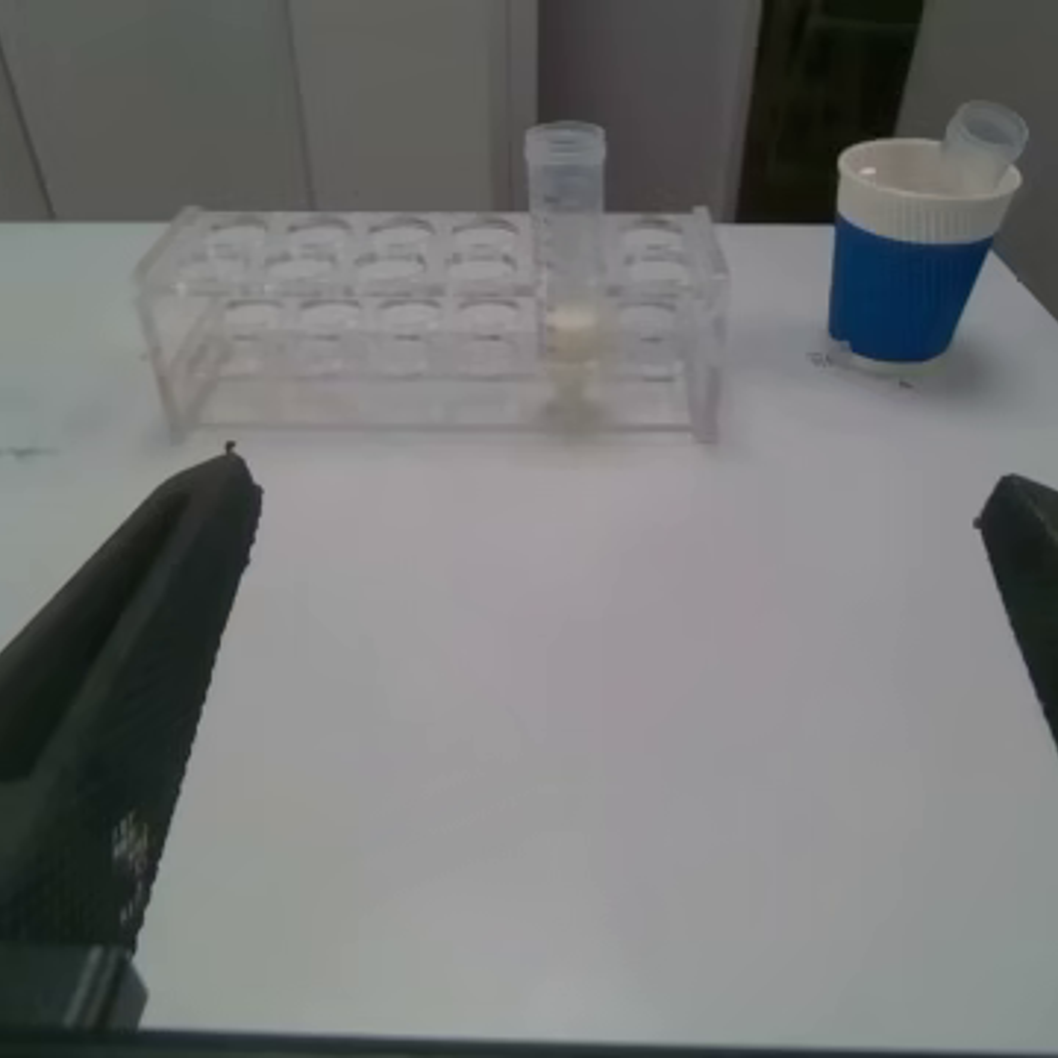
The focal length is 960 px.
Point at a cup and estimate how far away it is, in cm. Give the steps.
Position in the image: (915, 224)
Edge pixels: (917, 368), (932, 142)
Span in pixels = √((932 − 917)² + (368 − 142)²) = 226 px
Physical span ≈ 10.4 cm
Distance = focal length × physical span ÷ span in pixels = 960 × 10.4 ÷ 226 = 44.2 cm
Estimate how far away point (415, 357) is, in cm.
41.9
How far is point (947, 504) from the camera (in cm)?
37.9
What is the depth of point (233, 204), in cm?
137.8
